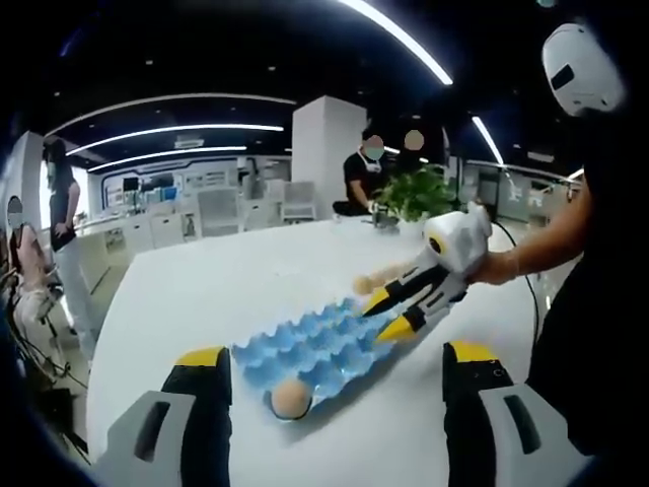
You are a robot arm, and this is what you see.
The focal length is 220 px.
depth of the surface at (477, 136)
Round it. -> 12 feet
Depth reading at the surface at (409, 124)? Round it. -> 13 feet
Which is farther out, the surface at (207, 174) or the surface at (234, 99)? -> the surface at (207, 174)
Camera-to-surface at (270, 200) range? Round it. -> 10 feet
Tell me the distance from the viewpoint to the surface at (239, 224). Round it. -> 7 feet
